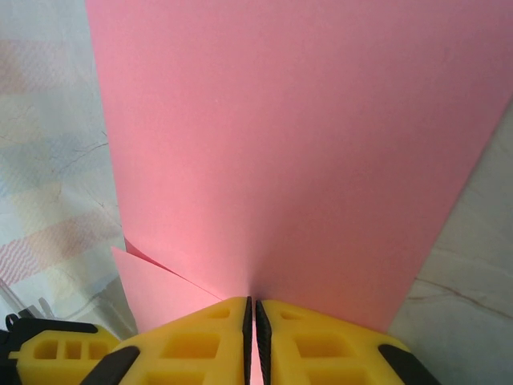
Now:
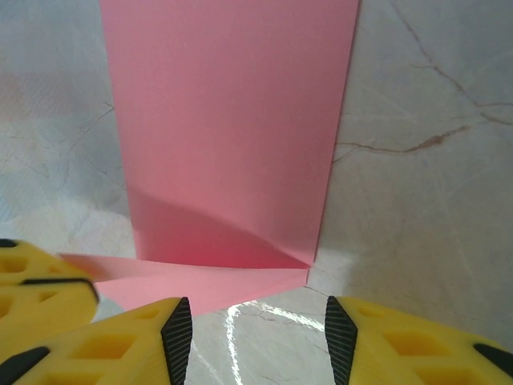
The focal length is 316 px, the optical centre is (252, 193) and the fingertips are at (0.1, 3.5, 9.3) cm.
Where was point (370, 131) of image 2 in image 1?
[481, 283]
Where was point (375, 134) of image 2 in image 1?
[488, 289]
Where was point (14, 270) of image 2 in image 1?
out of view
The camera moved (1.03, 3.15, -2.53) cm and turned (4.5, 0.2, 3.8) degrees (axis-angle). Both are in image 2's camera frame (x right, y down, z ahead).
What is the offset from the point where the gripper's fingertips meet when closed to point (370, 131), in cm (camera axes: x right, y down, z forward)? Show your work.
Same point in image 1: (481, 283)
Lens distortion: small
Corrected for the turn = (481, 283) rotated by (-4.5, -0.2, -3.8) degrees = (491, 294)
Parallax in y = 294 − 131 = 163 px
Pixels from centre = 294 − 193 = 101 px
Depth = (focal length × move down − pixels from centre × move ahead) / parallax = (316 × 3.15 − 101 × (-2.53)) / 163 = (995.4 − (-255.53)) / 163 = 1250.93 / 163 = 7.7 cm
Right of the camera = (x − centre x) × depth / focal length = (370 − 252) × 7.7 / 316 = 2.9 cm
Down from the camera = (y − centre y) × depth / focal length = (131 − 193) × 7.7 / 316 = -1.5 cm
From the fingertips = (right, down, depth) − fingertips = (2.9, -1.5, 7.7) − (0.1, 3.5, 9.3) = (2.8, -5.0, -1.6) cm
Between the fingers? no
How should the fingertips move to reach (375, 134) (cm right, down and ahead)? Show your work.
Same point in image 1: (488, 289)
Lens distortion: small
Corrected for the turn = (488, 289) rotated by (-4.5, -0.2, -3.8) degrees = (499, 300)
Parallax in y = 300 − 134 = 166 px
Pixels from centre = 300 − 193 = 107 px
Depth = (focal length × move down − pixels from centre × move ahead) / parallax = (316 × 3.15 − 107 × (-2.53)) / 166 = (995.4 − (-270.71)) / 166 = 1266.11 / 166 = 7.6 cm
Right of the camera = (x − centre x) × depth / focal length = (375 − 252) × 7.6 / 316 = 3.0 cm
Down from the camera = (y − centre y) × depth / focal length = (134 − 193) × 7.6 / 316 = -1.4 cm
From the fingertips = (right, down, depth) − fingertips = (3.0, -1.4, 7.6) − (0.1, 3.5, 9.3) = (2.9, -4.9, -1.7) cm
Between the fingers? no
